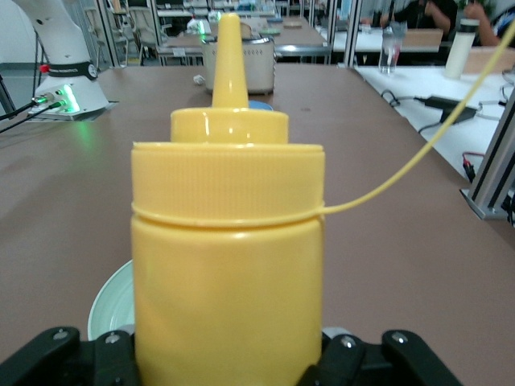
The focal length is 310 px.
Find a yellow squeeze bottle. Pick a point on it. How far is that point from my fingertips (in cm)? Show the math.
Where the fingertips would meet: pixel (238, 307), depth ≈ 16.4 cm
Yellow squeeze bottle: pixel (228, 221), depth ≈ 7.4 cm
Forward = object depth − fingertip depth = 7.4 − 16.4 = -9.0 cm
Right of the fingertips ≈ 0.3 cm
Down from the fingertips ≈ -5.3 cm
Distance = √(forward² + right² + down²) = √((-9.0)² + 0.3² + (-5.3)²) = 10.4 cm
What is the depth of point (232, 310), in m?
0.077
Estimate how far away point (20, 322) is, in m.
0.364
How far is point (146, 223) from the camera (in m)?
0.079
